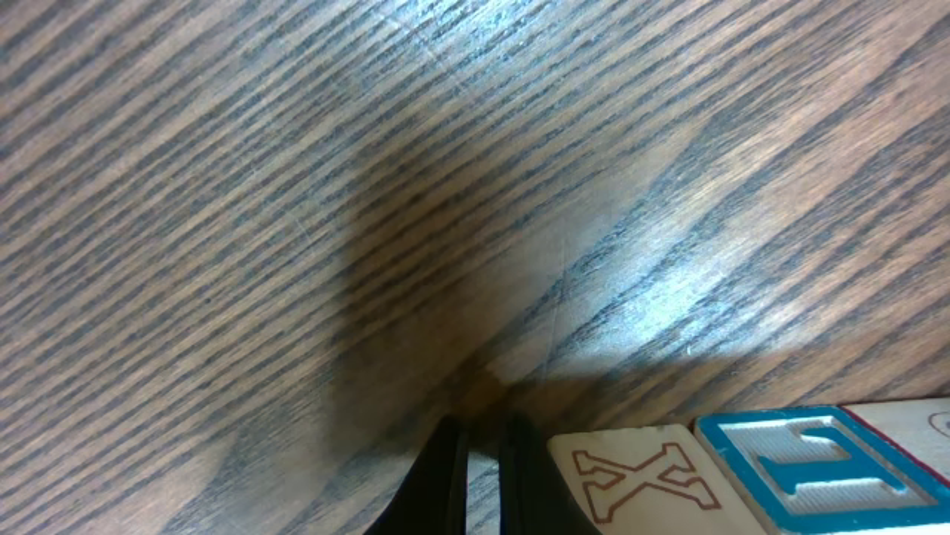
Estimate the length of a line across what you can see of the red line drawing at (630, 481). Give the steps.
Actual size ≈ 2.0 cm
Opposite edges: (583, 488), (695, 473)
Size in pixels = √((695 − 583)² + (488 − 473)²) = 113 px
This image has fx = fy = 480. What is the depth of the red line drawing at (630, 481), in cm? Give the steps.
Distance = focal length × actual size / size in pixels = 480 × 2.0 / 113 = 8.5 cm
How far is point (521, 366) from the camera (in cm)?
9.2
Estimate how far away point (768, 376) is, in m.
0.09
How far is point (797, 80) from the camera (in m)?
0.08
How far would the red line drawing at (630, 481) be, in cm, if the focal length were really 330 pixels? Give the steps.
Distance = focal length × actual size / size in pixels = 330 × 2.0 / 113 = 5.8 cm
